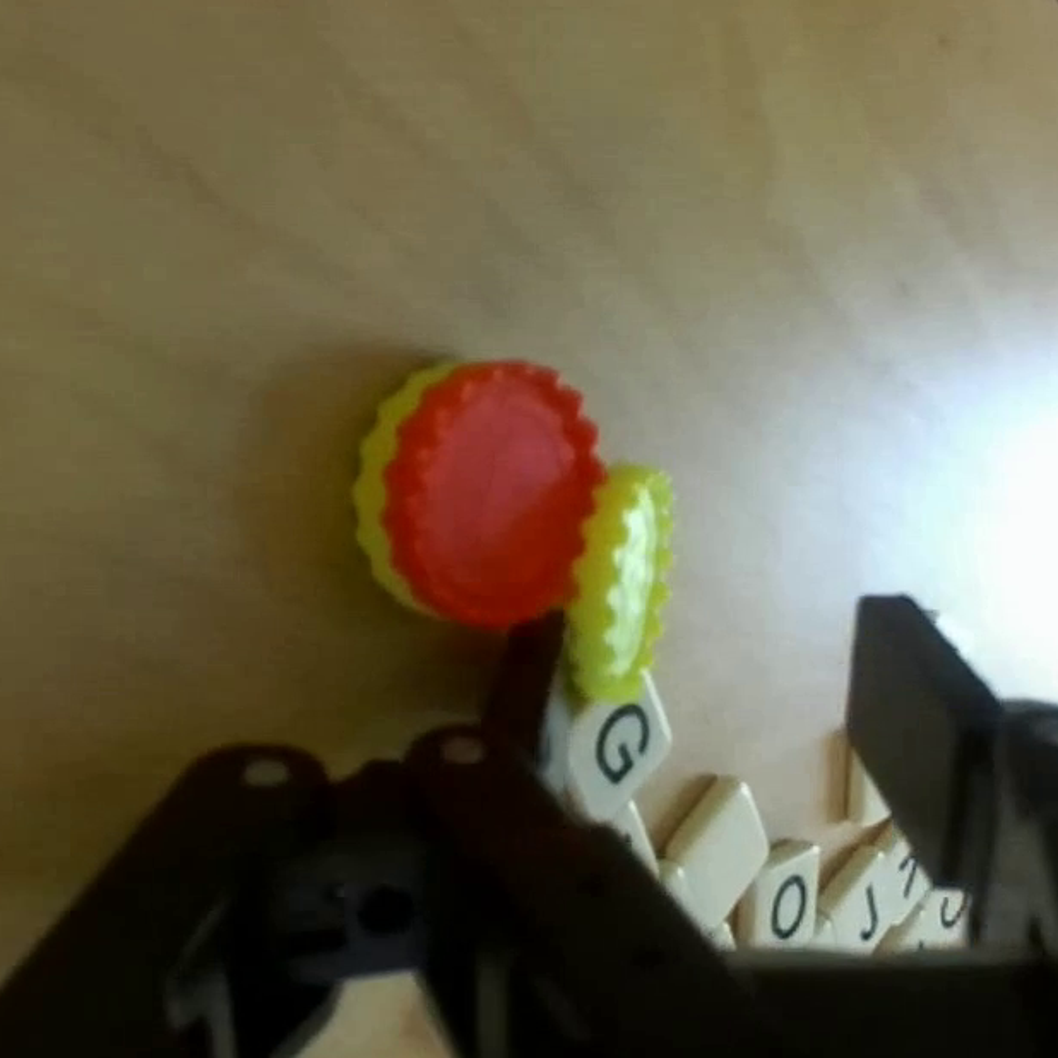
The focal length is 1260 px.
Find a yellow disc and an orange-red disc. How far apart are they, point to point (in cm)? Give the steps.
Yellow disc: pixel (622, 581), depth ≈ 14.8 cm
Orange-red disc: pixel (497, 495), depth ≈ 14.2 cm
Difference across the image ≈ 1.8 cm
Depth difference = 14.8 - 14.2 = 0.6 cm
Straight-line distance = sqrt(difference across the image^2 + depth difference^2) = sqrt(1.8^2 + 0.6^2) = 1.9 cm
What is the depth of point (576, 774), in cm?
16.9
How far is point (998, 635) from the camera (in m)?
0.267
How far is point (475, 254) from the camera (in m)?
0.151
